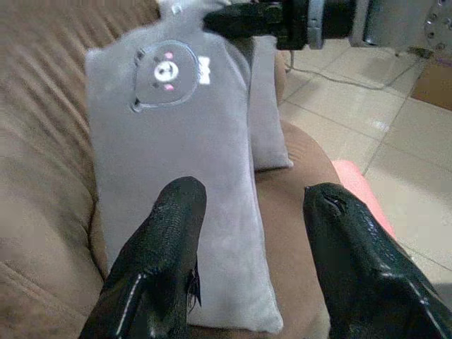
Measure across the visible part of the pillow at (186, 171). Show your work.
Real span ~ 19.2 cm
Edges: (96, 181), (252, 165)
Span in pixels = sqrt((252 - 96)**2 + (181 - 165)**2) = 157 px
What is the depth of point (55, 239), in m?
0.377
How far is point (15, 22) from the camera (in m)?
0.456
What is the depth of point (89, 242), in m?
0.514
